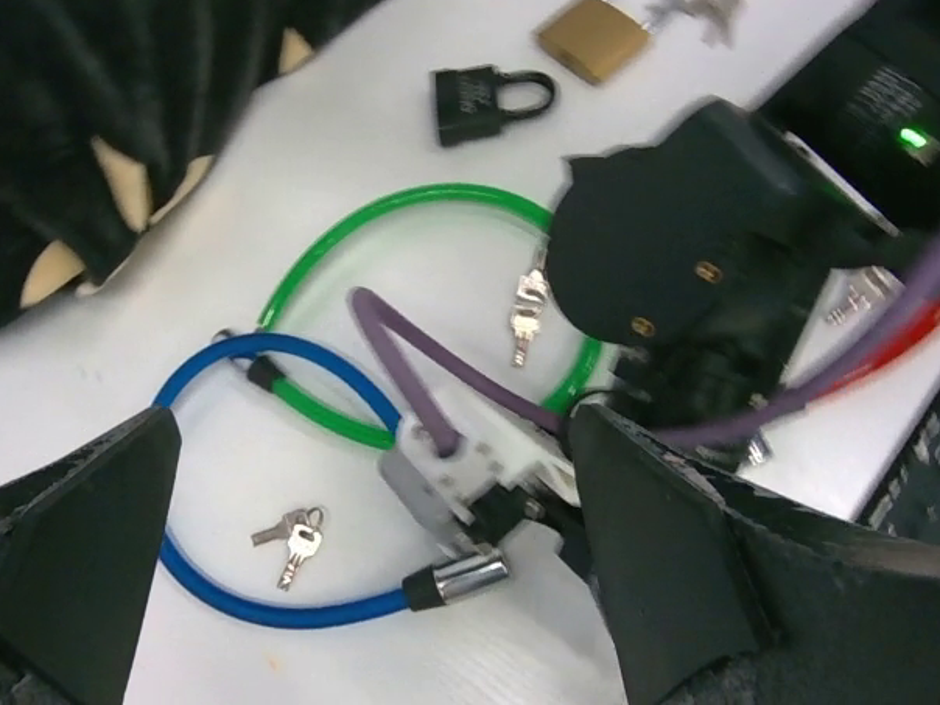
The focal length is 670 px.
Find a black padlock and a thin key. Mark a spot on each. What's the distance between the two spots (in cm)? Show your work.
Black padlock: at (472, 114), depth ~ 47.0 cm
Thin key: at (307, 537), depth ~ 41.5 cm
Gap across the image ~ 30.0 cm
Depth gap = 47.0 - 41.5 = 5.5 cm
Straight-line distance = sqrt(gap across the image**2 + depth gap**2) = sqrt(30.0**2 + 5.5**2) = 30.5 cm
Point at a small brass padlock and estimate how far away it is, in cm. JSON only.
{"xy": [590, 36], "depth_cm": 47.7}
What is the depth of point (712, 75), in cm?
45.7
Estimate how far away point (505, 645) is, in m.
0.369
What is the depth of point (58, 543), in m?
0.092
